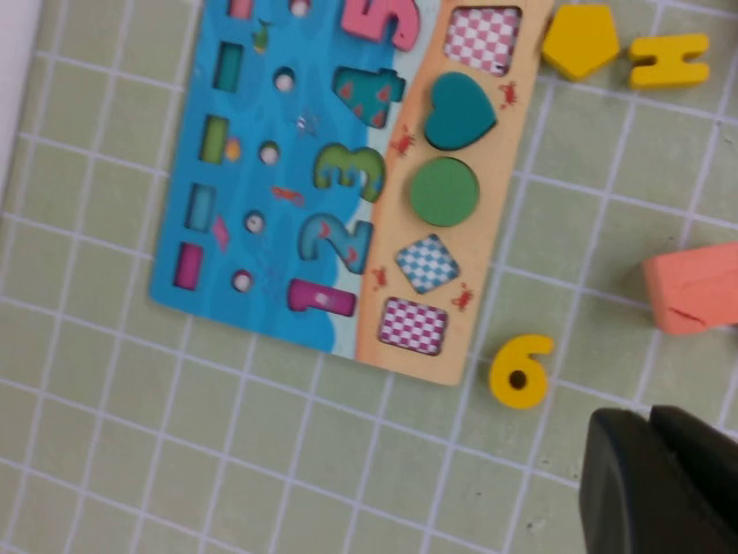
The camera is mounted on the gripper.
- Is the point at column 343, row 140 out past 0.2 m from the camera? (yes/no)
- Yes
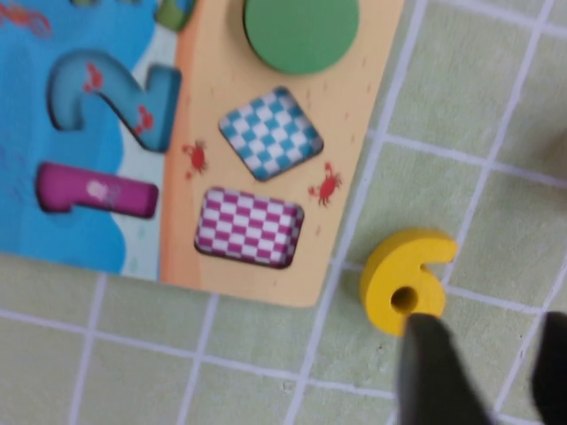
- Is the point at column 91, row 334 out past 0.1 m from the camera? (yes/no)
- Yes
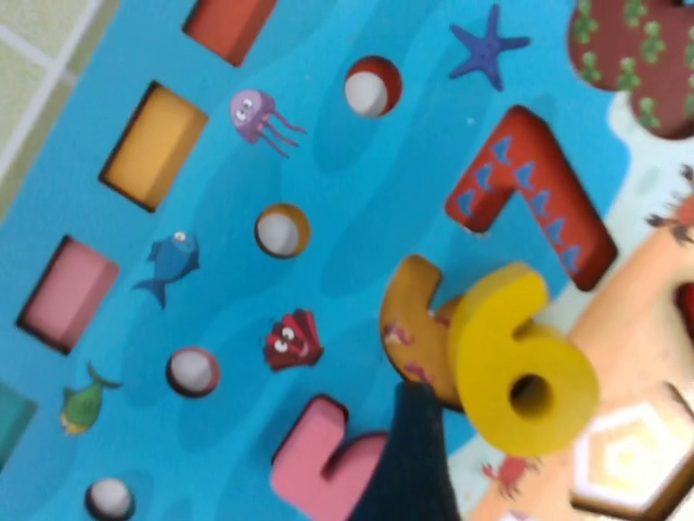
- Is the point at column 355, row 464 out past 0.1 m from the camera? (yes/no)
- Yes
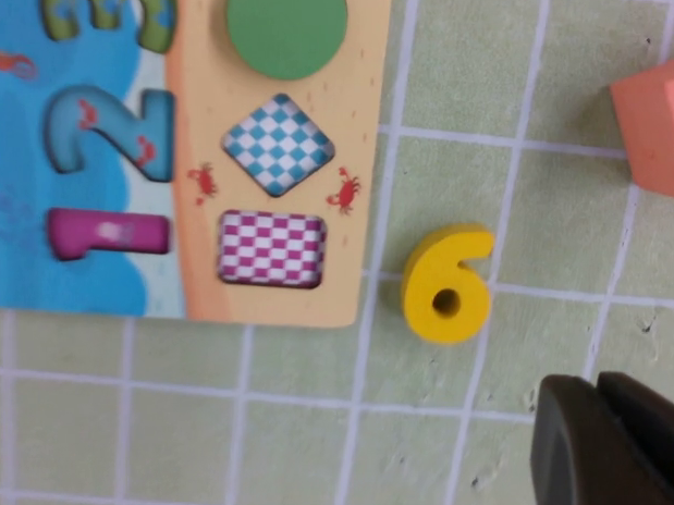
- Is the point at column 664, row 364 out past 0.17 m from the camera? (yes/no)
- Yes
